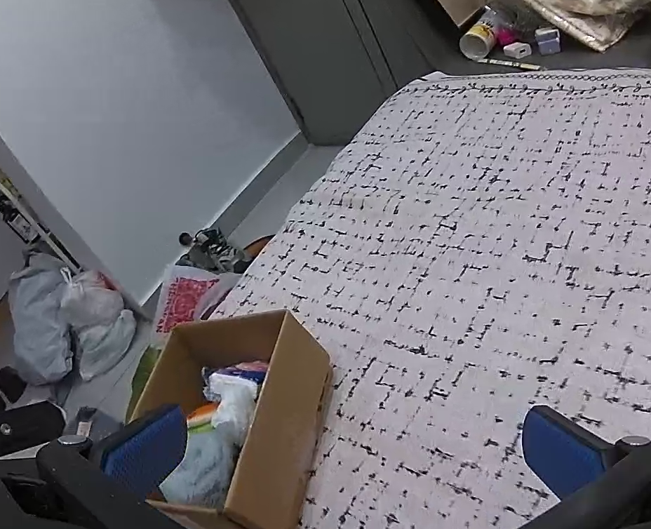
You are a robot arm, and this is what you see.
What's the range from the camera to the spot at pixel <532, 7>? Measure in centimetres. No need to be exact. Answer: 83 centimetres
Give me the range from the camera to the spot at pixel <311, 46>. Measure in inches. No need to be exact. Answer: 64 inches
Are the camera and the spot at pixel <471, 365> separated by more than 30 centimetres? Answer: yes
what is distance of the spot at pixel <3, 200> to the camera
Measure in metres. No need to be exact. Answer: 1.51 metres
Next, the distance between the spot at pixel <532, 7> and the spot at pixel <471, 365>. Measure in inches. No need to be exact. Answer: 29 inches
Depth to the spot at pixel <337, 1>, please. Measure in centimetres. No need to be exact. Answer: 144 centimetres
